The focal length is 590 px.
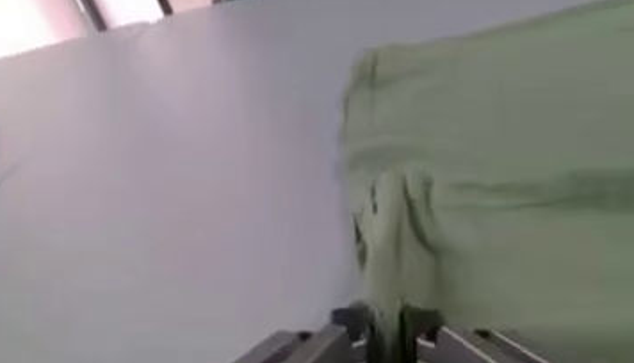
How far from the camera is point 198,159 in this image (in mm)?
441

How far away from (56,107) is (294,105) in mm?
289

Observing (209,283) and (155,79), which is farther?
(155,79)

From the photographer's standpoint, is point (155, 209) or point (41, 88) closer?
point (155, 209)

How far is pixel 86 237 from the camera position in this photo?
1.324 feet

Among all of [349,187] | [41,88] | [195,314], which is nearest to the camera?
[195,314]

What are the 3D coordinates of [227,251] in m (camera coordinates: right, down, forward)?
(-0.052, 0.041, 0.346)

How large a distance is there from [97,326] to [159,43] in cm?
42.2

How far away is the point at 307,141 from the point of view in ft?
1.36

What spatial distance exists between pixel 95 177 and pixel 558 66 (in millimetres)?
351

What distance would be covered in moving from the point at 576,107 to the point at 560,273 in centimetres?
12.5

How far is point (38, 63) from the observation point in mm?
748

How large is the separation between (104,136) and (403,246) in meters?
0.34

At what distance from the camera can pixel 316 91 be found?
1.538ft

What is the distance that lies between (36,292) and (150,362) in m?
0.12

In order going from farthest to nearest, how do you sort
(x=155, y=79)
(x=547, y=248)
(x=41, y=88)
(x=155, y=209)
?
(x=41, y=88) > (x=155, y=79) > (x=155, y=209) > (x=547, y=248)

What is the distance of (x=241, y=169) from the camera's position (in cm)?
41.2

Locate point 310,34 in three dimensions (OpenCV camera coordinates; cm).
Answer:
(-0.5, -14.1, 56.4)

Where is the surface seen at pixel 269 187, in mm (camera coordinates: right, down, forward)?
(-30, 4, 383)

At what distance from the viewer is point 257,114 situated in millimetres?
469

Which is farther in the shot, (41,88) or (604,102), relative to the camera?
(41,88)

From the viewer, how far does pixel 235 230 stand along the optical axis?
1.177ft

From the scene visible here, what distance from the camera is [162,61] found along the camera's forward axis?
62.6 cm
